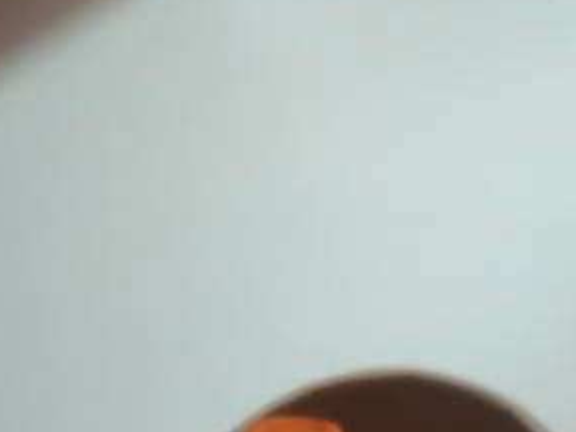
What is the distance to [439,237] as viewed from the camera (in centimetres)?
31.6

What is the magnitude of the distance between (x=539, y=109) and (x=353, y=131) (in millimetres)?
75

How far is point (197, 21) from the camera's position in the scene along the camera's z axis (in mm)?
451

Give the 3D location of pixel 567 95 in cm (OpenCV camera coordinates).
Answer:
(11.2, -4.8, 35.5)

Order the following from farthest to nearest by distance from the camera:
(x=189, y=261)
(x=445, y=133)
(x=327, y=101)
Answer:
(x=327, y=101), (x=445, y=133), (x=189, y=261)

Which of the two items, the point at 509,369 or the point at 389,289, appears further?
the point at 389,289

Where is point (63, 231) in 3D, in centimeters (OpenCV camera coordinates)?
(-8.5, 0.5, 35.8)

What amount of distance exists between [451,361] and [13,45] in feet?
0.973

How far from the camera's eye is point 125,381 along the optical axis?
0.301m

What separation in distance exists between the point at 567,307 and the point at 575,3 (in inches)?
6.97

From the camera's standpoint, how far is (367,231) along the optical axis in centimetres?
32.5

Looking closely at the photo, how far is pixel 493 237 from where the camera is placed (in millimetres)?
310

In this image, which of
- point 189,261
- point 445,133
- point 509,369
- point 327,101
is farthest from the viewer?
point 327,101

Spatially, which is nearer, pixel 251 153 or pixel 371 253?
pixel 371 253

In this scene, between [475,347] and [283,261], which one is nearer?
[475,347]

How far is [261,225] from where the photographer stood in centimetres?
33.9

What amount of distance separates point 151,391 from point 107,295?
4.8cm

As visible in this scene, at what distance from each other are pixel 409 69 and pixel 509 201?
94 millimetres

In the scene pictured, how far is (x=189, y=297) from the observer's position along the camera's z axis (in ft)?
1.052

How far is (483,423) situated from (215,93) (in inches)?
10.46

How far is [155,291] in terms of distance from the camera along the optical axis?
0.326 meters

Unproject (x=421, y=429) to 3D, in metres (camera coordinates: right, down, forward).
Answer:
(0.025, 0.040, 0.173)

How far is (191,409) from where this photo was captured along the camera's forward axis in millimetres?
288
